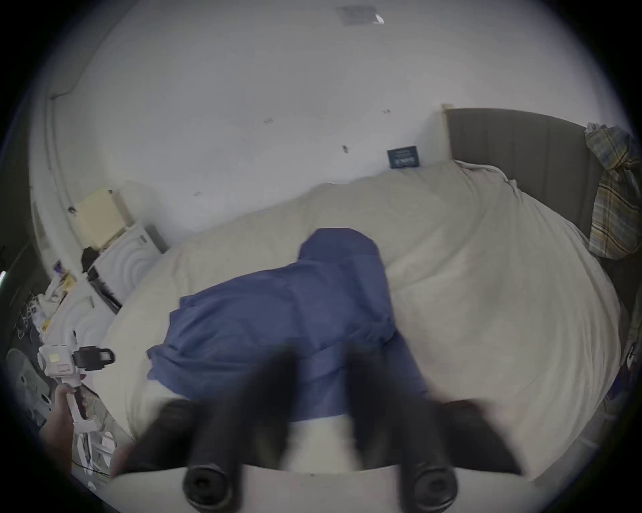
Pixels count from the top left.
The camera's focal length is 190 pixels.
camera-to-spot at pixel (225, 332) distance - 357 millimeters.
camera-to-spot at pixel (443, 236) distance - 374 millimeters.
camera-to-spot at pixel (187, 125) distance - 780 millimeters.
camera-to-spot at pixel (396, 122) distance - 784 millimeters.
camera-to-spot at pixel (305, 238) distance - 568 millimeters.
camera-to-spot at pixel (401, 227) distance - 455 millimeters.
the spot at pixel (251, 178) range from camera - 1005 millimeters.
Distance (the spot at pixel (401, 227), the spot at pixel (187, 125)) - 1294 millimeters.
